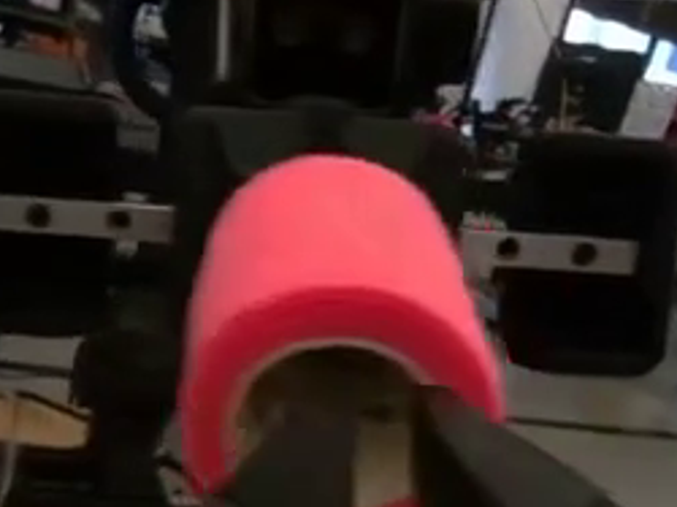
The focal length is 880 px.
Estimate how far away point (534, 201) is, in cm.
23.5
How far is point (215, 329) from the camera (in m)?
0.118
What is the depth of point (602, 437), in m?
3.429
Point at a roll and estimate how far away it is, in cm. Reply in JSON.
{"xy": [329, 267], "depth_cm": 11.8}
